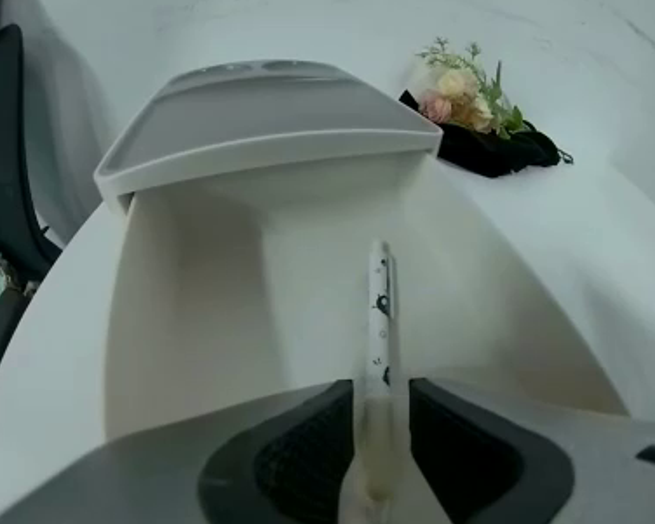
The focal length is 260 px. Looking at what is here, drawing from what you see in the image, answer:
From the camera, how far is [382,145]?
139mm

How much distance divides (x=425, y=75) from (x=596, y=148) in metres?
0.49

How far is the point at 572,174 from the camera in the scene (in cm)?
32.3

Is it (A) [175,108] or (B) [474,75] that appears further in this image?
(B) [474,75]

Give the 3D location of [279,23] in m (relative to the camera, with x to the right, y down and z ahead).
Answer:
(-0.093, -0.374, 0.335)

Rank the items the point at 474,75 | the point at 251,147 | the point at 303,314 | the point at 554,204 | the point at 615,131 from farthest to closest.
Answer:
1. the point at 615,131
2. the point at 474,75
3. the point at 554,204
4. the point at 303,314
5. the point at 251,147

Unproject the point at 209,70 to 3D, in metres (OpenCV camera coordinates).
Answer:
(-0.128, -0.192, 0.230)

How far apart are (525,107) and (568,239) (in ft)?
1.14

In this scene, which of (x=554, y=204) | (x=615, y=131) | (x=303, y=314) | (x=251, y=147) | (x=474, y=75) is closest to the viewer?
(x=251, y=147)

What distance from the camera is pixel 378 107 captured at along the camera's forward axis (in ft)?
0.56

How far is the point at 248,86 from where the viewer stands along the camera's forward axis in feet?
0.65

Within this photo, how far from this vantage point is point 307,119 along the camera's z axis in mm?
143

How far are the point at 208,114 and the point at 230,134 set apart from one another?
1.85 inches

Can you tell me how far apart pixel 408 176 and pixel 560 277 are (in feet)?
0.55

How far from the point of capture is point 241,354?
0.14 meters

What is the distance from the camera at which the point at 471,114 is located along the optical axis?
30.6 centimetres

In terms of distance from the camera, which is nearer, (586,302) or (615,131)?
(586,302)

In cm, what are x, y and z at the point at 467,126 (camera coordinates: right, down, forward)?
(19.6, -19.9, 31.6)

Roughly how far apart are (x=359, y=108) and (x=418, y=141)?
0.05 meters

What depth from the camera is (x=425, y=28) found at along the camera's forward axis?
0.32 meters

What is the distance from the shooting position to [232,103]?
16.4cm

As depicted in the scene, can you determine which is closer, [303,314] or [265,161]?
[265,161]

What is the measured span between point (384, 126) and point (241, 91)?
0.411ft
